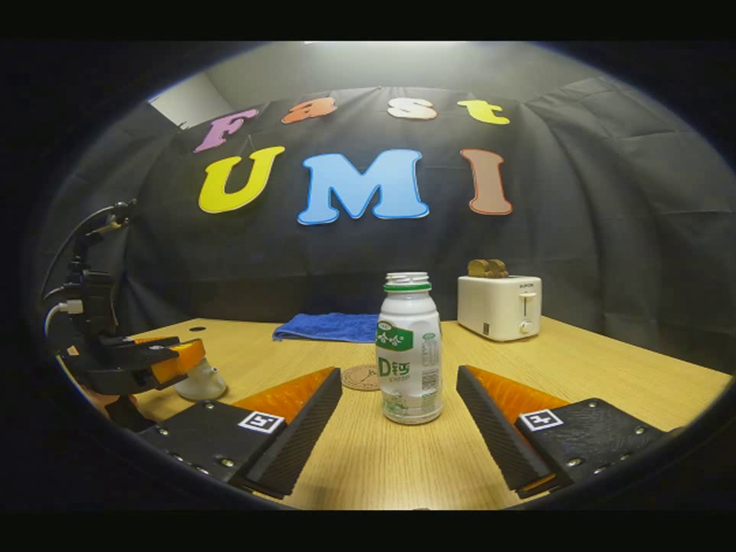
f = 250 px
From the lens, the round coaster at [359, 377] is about 312 mm away.
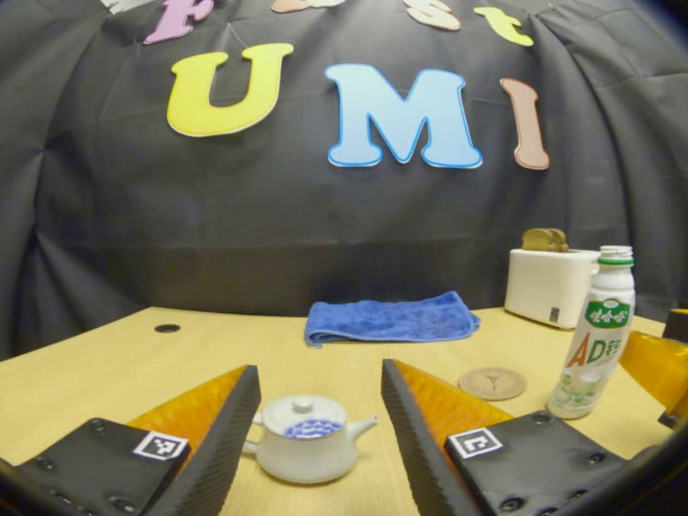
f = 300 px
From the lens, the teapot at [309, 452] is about 161 mm away.
